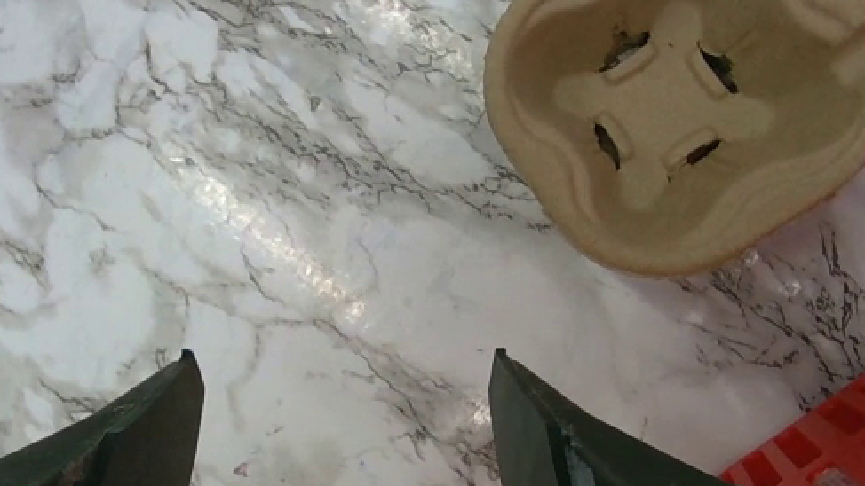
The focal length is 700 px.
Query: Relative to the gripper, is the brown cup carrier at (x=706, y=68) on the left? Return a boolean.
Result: false
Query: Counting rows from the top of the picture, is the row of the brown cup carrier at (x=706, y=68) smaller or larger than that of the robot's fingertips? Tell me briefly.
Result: The row number is smaller for the brown cup carrier at (x=706, y=68).
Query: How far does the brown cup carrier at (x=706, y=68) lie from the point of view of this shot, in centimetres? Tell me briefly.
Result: Roughly 24.0 cm from the viewpoint.
